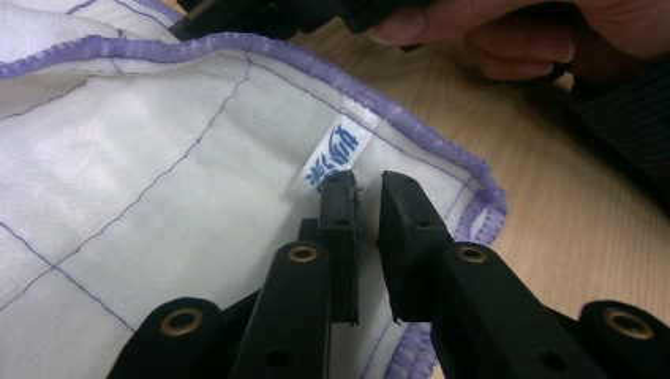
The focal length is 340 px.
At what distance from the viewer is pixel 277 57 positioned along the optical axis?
0.126 metres

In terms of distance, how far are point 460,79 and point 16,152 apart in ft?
0.531

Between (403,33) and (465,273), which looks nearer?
(465,273)

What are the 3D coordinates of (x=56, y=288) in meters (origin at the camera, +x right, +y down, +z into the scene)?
(-0.075, 0.027, 0.092)

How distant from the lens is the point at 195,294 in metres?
0.084

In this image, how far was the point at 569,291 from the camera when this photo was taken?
118mm

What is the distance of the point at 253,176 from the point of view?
104 millimetres

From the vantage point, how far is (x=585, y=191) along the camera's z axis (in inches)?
5.48

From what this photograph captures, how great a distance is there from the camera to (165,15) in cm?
14.3

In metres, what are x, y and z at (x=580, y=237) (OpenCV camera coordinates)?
(0.093, 0.018, 0.129)

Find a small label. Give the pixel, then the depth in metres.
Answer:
(332,155), 0.110 metres

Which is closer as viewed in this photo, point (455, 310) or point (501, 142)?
point (455, 310)

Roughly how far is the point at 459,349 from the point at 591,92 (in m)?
0.127

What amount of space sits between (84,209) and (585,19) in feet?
0.536

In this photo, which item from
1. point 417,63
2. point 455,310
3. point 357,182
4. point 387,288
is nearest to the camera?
point 455,310

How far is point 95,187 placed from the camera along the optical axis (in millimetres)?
91

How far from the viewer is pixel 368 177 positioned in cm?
10.9

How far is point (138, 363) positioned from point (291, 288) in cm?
2.5
